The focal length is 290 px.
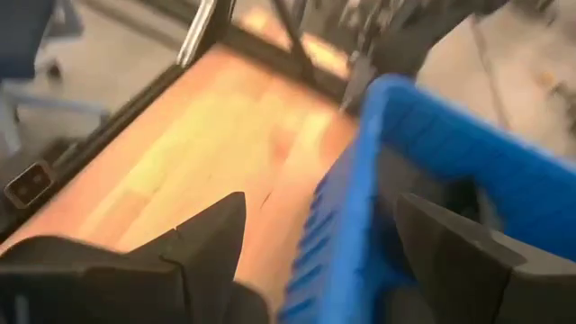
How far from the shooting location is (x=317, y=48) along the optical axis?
69.3cm

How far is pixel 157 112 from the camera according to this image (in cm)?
46.5

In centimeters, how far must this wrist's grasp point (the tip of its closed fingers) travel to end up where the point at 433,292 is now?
4.5

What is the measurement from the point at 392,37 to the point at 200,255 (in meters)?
0.565

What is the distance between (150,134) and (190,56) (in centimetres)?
19.2

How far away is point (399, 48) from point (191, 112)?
0.385m

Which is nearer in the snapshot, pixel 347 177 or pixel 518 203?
pixel 347 177

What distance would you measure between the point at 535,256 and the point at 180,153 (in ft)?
1.419

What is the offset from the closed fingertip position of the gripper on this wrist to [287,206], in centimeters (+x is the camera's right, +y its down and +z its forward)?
(-1.0, 5.1, 33.6)

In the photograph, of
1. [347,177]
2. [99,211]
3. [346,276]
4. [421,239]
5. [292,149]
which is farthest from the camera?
[292,149]

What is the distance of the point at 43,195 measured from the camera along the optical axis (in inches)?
13.20

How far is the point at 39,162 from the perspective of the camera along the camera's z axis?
12.60 inches

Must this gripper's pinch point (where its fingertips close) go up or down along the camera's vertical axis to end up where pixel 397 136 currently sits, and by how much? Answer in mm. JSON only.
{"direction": "up", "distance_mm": 52}

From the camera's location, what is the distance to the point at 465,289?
7.2cm

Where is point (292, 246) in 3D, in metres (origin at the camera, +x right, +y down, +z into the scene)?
(0.008, 0.121, 0.412)

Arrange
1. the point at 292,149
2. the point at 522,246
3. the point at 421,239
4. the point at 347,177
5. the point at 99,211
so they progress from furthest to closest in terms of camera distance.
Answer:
1. the point at 292,149
2. the point at 99,211
3. the point at 347,177
4. the point at 421,239
5. the point at 522,246

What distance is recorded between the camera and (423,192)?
37.2 cm

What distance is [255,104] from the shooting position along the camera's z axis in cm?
54.3

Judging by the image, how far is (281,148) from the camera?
0.502 metres

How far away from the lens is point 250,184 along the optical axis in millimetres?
446

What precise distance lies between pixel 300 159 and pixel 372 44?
10.74 inches

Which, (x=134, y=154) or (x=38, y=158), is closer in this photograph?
(x=38, y=158)

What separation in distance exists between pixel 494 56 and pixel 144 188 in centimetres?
441.1

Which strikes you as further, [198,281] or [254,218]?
[254,218]

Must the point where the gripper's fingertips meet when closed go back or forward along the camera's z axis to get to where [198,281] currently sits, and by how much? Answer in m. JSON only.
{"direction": "back", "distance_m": 0.032}

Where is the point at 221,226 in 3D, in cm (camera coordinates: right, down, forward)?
(-2.0, 2.0, 8.7)

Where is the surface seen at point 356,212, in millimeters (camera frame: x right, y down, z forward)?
(53, 39, 221)
